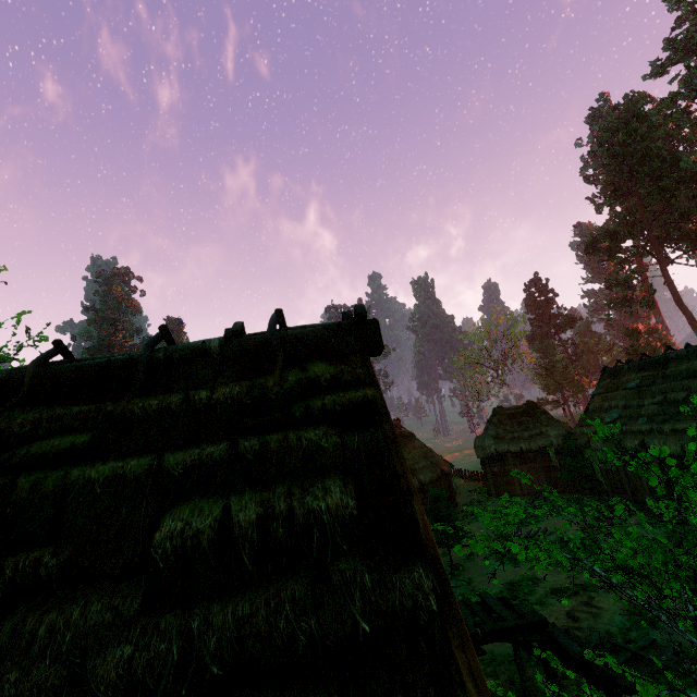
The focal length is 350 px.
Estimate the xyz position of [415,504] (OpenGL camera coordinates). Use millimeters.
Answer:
(587, -1371, -3057)

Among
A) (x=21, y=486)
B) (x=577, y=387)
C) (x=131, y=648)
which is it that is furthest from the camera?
(x=577, y=387)

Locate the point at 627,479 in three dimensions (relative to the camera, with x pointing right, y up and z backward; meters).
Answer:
(15.98, -7.51, -19.94)

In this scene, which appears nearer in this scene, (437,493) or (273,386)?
(273,386)

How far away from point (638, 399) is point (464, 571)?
1432 cm

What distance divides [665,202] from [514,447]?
126 ft

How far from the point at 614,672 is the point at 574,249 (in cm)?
8232

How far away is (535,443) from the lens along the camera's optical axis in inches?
982

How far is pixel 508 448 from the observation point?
2570 cm

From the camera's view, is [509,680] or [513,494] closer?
[509,680]

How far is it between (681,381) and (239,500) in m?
23.6

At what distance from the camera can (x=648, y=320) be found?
221ft

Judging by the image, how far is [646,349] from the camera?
4612 cm

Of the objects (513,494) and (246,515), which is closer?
(246,515)

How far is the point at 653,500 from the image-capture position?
17062mm

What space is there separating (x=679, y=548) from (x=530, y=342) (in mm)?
61500

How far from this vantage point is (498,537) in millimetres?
4938

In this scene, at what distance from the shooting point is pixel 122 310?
7112 cm

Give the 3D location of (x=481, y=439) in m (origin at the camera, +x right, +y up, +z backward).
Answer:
(10.33, -7.04, -26.98)

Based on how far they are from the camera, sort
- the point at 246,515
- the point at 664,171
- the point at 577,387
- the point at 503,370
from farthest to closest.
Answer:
the point at 503,370 > the point at 577,387 > the point at 664,171 > the point at 246,515

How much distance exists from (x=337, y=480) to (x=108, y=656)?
186cm

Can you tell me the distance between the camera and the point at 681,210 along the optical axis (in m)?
38.9

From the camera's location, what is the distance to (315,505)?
9.55ft
